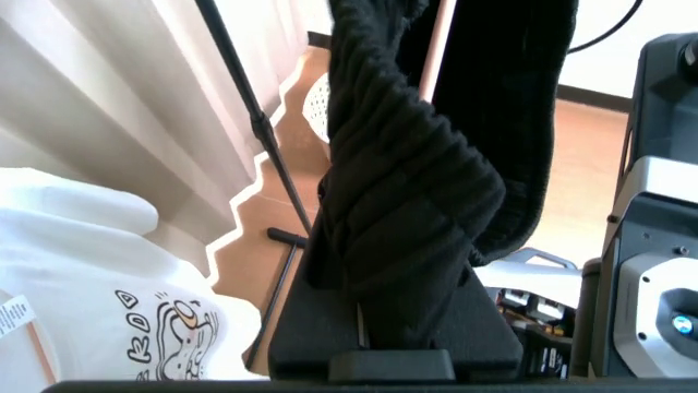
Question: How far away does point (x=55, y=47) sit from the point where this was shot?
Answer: 24.0 inches

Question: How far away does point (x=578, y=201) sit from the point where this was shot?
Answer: 53.4 inches

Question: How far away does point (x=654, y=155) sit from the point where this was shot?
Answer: 17.0 inches

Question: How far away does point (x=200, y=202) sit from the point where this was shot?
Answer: 45.2 inches

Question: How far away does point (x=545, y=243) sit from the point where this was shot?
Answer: 50.9 inches

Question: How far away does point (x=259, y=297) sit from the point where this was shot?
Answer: 50.0 inches

